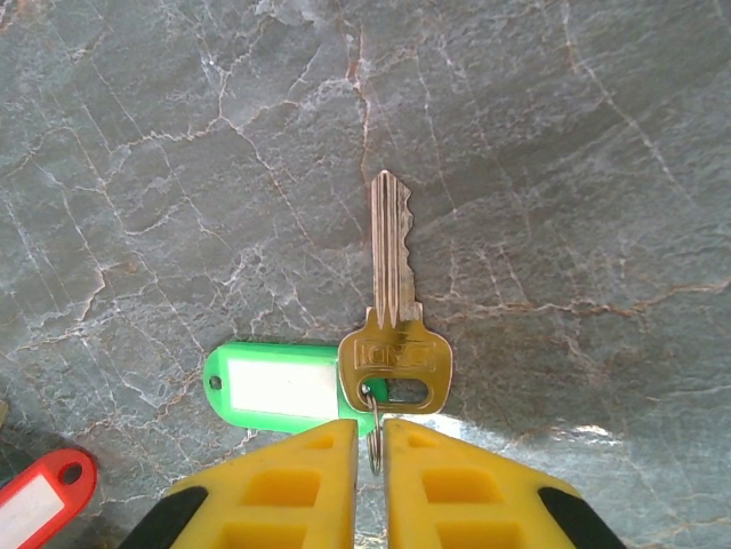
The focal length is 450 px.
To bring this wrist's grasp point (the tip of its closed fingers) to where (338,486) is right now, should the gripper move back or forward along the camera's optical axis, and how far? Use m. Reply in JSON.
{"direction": "back", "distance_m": 0.029}

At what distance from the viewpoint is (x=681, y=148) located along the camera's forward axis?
0.249ft

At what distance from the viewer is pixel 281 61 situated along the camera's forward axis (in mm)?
92

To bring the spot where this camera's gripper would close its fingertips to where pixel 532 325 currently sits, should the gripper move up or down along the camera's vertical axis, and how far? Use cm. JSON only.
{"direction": "up", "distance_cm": 2.4}

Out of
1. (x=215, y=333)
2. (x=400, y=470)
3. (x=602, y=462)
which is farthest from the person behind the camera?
(x=215, y=333)

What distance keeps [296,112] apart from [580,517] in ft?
0.283

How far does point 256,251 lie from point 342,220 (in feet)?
0.076

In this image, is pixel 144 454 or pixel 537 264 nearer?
pixel 537 264

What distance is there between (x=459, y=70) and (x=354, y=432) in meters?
0.071

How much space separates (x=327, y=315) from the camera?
104 mm

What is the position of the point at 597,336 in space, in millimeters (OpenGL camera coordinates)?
(45, -13, -88)

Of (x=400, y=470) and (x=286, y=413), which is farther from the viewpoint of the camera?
(x=286, y=413)

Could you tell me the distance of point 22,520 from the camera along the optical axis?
133 mm

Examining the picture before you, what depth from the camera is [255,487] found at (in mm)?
69

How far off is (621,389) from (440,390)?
3.6 cm

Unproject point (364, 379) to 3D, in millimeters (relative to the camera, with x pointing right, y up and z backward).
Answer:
(-1, -24, -100)

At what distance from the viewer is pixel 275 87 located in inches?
3.70

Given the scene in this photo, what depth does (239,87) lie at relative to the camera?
9.6cm

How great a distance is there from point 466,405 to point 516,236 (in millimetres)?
39

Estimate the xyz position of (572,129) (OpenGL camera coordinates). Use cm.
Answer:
(3.6, 2.5, -8.0)

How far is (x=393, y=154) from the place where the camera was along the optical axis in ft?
0.296

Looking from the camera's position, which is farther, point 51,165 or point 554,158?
point 51,165

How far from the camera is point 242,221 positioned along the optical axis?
0.104m

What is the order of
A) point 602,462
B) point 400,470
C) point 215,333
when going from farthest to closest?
point 215,333 > point 602,462 > point 400,470

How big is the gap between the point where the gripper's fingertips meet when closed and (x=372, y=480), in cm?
2.6

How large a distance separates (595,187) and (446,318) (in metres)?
0.039

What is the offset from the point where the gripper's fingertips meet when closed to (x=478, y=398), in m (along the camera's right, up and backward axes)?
(0.023, 0.007, -0.005)
